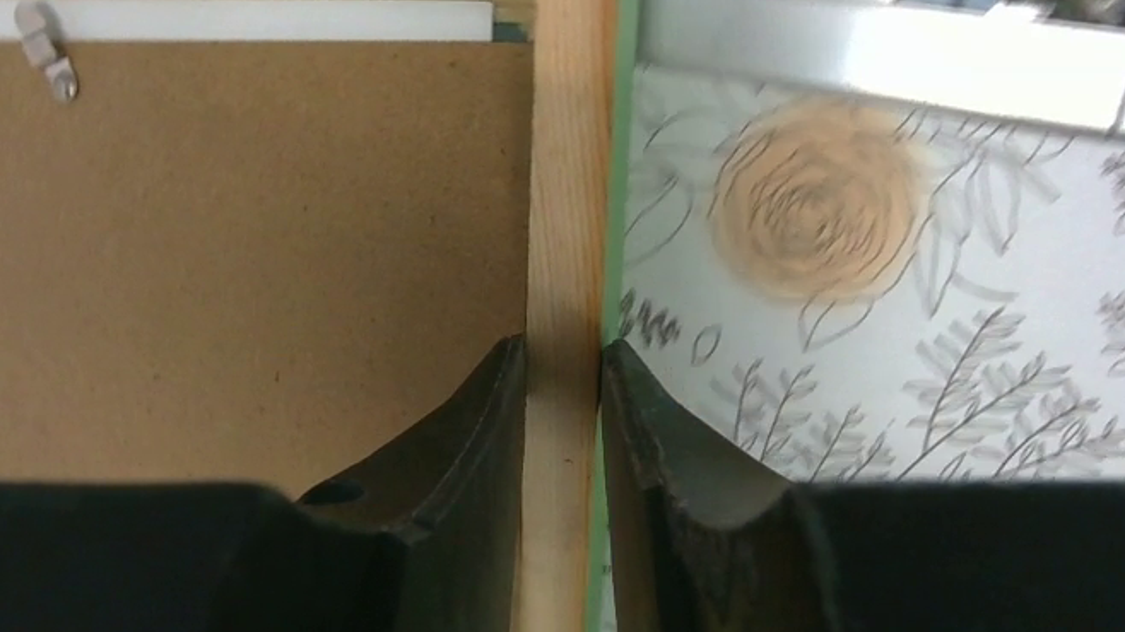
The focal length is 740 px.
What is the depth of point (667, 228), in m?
0.156
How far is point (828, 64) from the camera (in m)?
0.156
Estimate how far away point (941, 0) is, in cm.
15.0
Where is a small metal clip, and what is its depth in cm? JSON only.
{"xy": [35, 23], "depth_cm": 17.5}
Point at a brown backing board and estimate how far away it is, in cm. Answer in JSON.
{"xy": [180, 275], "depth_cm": 17.6}
